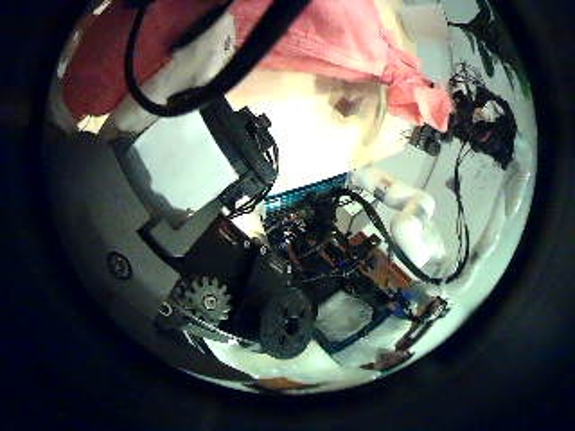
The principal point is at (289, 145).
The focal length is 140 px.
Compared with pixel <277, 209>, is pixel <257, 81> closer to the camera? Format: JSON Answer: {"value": true}
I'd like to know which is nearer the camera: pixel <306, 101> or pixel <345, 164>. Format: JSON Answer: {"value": "pixel <306, 101>"}
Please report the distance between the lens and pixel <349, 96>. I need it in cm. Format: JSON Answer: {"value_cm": 31.1}
